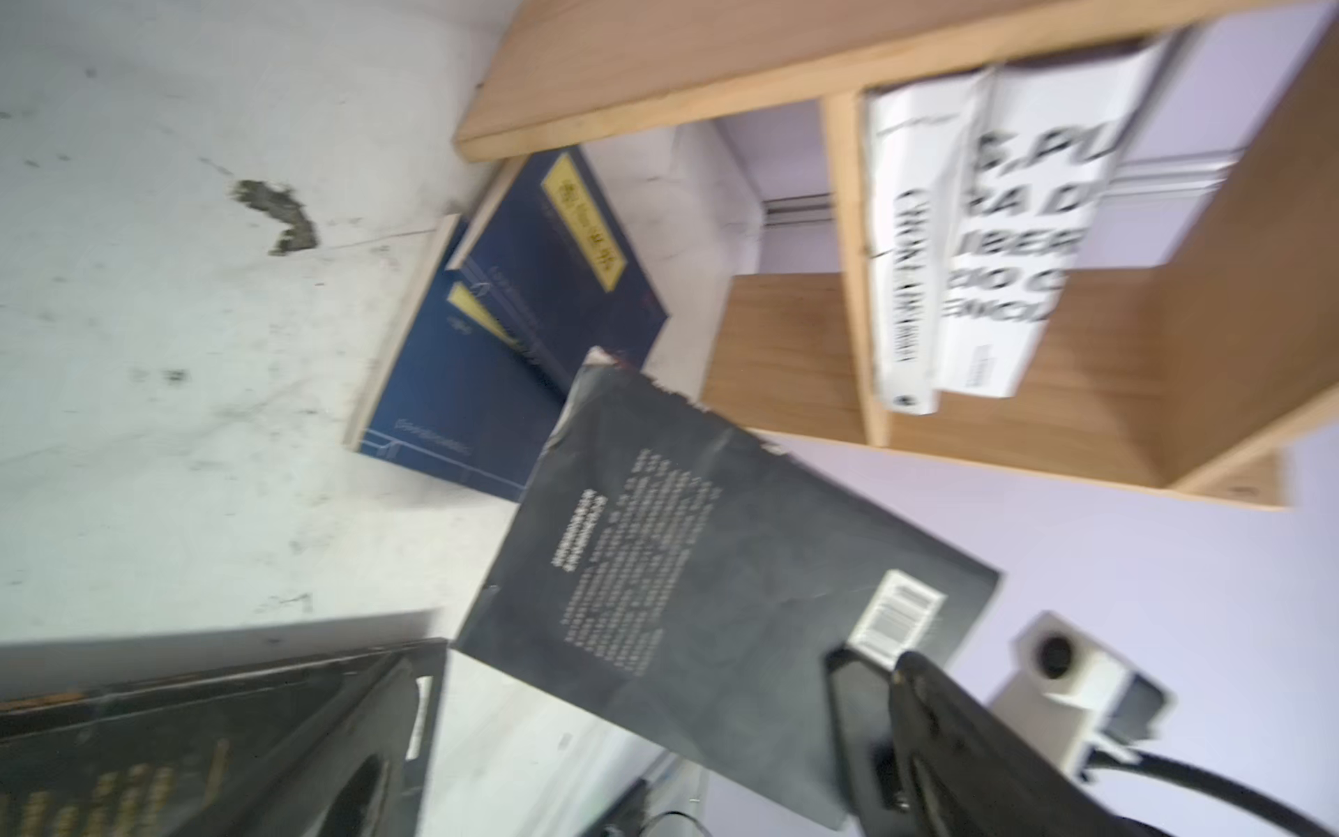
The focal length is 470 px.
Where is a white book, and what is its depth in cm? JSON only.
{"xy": [1057, 111], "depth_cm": 15.3}
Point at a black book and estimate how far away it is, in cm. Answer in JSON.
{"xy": [690, 568], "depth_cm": 21.1}
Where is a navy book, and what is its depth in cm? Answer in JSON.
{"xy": [546, 259], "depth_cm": 30.4}
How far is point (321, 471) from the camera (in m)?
0.226
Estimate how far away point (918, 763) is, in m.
0.086
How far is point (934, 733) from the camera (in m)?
0.081
